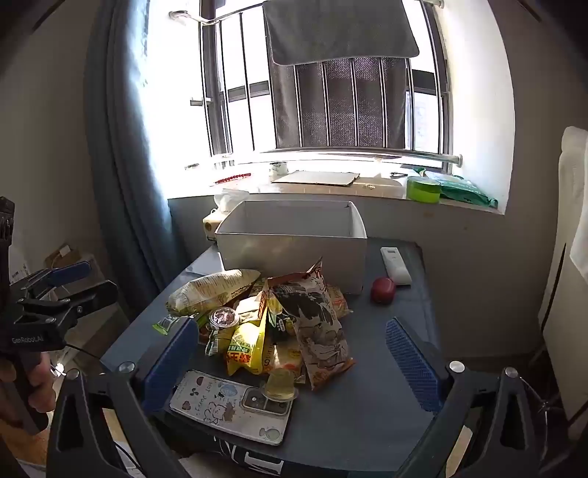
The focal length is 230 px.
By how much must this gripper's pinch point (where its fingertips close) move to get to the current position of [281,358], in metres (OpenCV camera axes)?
(-0.012, 0.105, 0.153)

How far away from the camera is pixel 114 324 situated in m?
0.83

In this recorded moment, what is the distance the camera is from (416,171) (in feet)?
2.56

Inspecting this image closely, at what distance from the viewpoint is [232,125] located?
1005 mm

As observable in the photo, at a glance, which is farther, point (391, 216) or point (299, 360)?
point (391, 216)

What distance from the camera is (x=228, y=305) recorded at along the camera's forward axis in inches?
15.04

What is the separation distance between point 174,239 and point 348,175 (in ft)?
2.26

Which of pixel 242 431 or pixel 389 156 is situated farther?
pixel 389 156

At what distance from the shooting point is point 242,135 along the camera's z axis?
1.02 meters

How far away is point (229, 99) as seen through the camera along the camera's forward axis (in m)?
0.96

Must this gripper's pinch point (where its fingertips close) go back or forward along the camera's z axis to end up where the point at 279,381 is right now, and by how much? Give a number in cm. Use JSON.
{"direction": "forward", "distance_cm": 12.2}

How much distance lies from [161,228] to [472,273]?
3.466ft

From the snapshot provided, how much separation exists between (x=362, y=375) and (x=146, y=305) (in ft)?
3.15

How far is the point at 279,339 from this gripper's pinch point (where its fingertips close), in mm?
186

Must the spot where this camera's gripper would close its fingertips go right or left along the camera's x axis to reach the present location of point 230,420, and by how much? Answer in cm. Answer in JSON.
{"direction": "left", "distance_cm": 7.3}

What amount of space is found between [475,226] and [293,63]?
0.94m

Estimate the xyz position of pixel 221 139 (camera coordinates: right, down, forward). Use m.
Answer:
(-0.374, -0.624, 1.081)

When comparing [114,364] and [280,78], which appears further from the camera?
[280,78]

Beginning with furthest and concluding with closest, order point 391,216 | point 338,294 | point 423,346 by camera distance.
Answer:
1. point 391,216
2. point 338,294
3. point 423,346

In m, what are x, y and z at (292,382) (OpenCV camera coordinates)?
(0.004, 0.162, 0.253)

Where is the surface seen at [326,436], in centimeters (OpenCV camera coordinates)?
(4.4, 21.4, 19.9)

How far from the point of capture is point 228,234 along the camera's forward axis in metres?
0.41

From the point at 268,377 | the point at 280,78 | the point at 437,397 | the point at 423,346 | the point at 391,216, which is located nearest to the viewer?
the point at 437,397

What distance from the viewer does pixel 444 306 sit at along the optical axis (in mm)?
636

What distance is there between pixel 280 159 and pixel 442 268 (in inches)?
32.96

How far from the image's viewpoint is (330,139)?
35.86 inches

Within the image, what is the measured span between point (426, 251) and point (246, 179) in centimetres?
70.3
